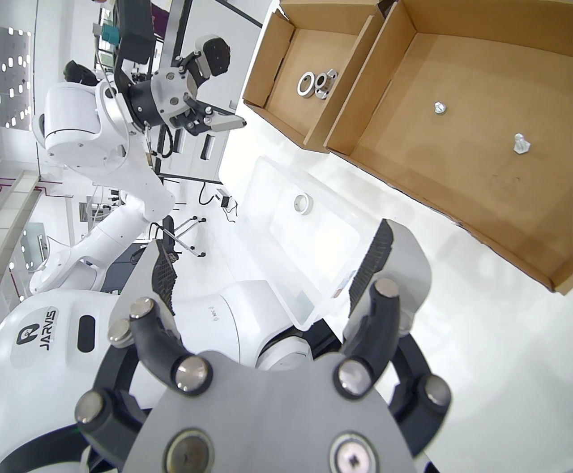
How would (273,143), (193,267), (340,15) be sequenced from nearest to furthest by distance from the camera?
(340,15) < (273,143) < (193,267)

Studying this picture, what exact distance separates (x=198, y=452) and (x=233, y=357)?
453mm

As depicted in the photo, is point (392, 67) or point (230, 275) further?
point (230, 275)

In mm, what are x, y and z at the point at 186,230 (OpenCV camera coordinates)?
(-1375, 12, 3367)

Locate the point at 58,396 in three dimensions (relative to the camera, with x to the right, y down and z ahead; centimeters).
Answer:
(-28.4, 22.0, 26.1)

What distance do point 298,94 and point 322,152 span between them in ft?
0.557

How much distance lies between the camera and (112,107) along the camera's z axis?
26.8cm

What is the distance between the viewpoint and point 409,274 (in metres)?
0.076

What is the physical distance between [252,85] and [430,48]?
0.419 metres

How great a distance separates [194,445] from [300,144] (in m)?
0.417

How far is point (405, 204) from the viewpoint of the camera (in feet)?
1.017

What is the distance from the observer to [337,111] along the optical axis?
365 millimetres

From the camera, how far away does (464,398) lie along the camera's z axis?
24.2 centimetres

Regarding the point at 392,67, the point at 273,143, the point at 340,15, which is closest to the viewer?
the point at 392,67

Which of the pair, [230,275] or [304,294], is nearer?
[304,294]

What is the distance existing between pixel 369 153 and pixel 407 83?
11.3 cm

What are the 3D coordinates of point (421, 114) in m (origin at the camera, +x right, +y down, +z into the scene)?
(0.212, -0.166, 0.290)

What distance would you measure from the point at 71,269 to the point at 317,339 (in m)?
0.646

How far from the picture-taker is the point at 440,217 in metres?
0.274

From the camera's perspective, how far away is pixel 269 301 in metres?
0.527

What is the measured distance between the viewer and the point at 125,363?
71 mm

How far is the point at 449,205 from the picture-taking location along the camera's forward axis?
0.264 m

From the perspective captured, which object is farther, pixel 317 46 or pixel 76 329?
pixel 317 46
